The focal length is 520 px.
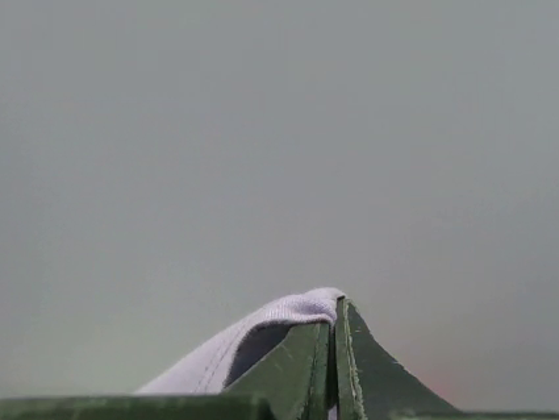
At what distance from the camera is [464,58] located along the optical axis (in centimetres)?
60.8

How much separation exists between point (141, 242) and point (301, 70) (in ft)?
1.149

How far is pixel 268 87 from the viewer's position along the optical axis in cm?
67.1

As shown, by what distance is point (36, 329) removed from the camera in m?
0.902

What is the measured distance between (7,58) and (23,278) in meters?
0.339

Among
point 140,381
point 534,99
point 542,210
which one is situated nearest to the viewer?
point 534,99

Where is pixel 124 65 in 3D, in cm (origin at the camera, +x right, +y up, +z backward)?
(-19.6, 18.4, -69.9)

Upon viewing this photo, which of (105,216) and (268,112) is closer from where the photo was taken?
(268,112)

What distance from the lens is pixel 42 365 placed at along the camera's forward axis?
928mm

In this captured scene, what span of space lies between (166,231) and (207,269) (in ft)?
0.267

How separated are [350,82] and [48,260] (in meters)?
0.540

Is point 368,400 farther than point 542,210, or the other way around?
point 542,210

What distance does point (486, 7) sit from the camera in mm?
583

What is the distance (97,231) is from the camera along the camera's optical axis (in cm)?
80.2

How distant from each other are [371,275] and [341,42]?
0.319 meters

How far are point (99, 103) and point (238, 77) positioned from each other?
0.645ft

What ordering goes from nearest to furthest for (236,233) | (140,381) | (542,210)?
(542,210), (236,233), (140,381)

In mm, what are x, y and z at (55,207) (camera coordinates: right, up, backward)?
(-327, 2, -801)

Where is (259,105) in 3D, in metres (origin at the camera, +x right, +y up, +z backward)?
(-0.024, 0.133, -0.683)

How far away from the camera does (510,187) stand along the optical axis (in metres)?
0.652

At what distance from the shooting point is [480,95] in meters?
0.620

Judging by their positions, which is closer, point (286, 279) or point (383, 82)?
point (383, 82)

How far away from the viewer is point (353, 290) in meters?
0.754
